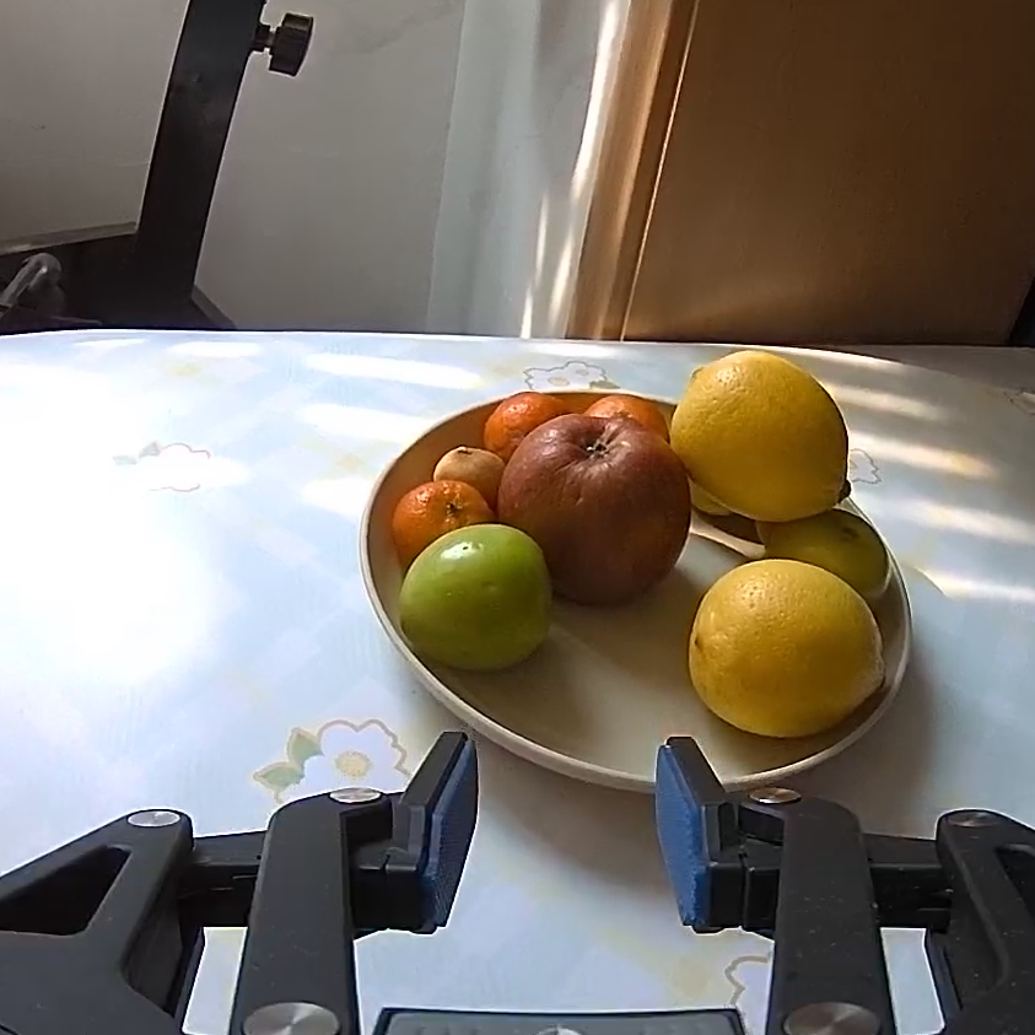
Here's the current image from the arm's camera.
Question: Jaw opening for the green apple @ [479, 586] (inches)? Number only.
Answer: 1.8

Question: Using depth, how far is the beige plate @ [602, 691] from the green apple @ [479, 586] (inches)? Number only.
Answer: 2.3

